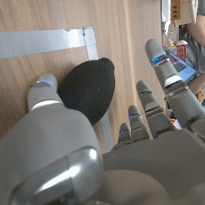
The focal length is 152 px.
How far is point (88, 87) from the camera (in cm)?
13.4
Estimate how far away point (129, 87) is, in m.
0.281
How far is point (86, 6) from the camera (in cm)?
18.5
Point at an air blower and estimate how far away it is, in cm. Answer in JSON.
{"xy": [88, 88], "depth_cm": 13.3}
